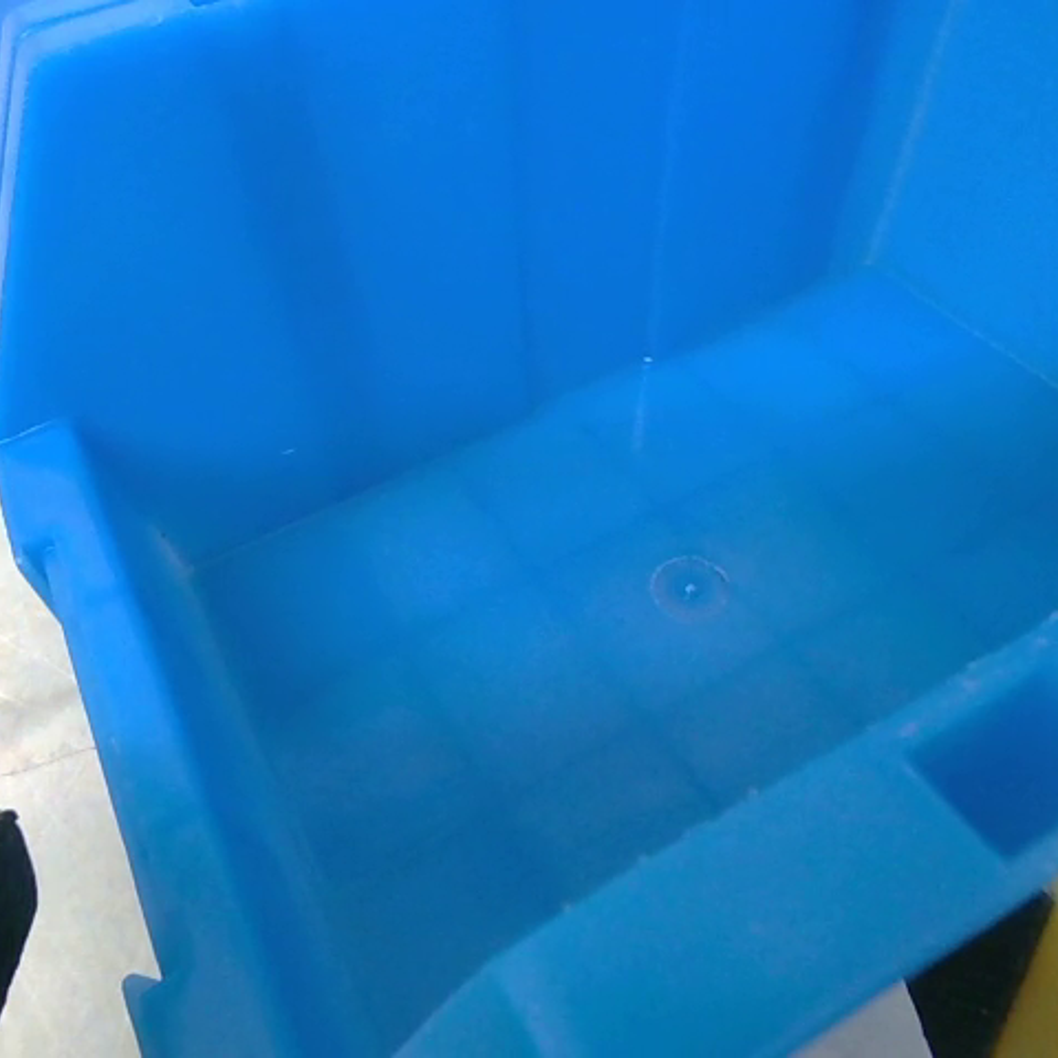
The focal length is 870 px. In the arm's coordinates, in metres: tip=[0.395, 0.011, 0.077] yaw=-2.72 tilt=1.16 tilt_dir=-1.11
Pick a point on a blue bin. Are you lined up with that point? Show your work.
Blue bin: pixel (576, 463)
Where the gripper would land if it went straight down: (487, 997)
Gap right in the picture ≈ 0.026 m
Gap up in the picture ≈ 0.117 m
Picture right, in the arm's axes = (cos(yaw), sin(yaw)) = (cos(-2.72), sin(-2.72)) = (-0.912, -0.409)
Picture up, in the arm's axes = (-sin(yaw), cos(yaw)) = (0.409, -0.912)
Move = gap right * picture right + gap up * picture up = 0.026 * (-0.912, -0.409) + 0.117 * (0.409, -0.912) = (0.024, -0.117) m
New position = tip + move = (0.395, 0.011) + (0.024, -0.117) = (0.419, -0.106) m
Distance to move = sqrt(0.024^2 + (-0.117)^2) = 0.119 m
Lined up (within 0.02 m)? 0.119 >= 0.02, so no
